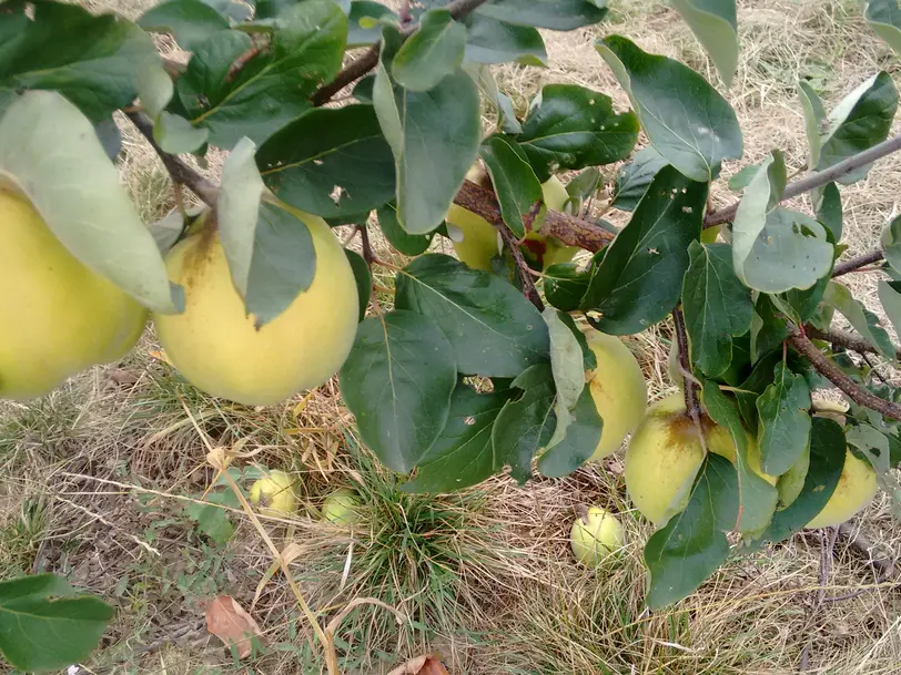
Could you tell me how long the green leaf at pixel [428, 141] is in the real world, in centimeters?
7.9
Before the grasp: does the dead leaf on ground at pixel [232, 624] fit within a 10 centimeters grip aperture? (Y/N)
Y.
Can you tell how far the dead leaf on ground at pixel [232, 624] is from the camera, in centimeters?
117.7
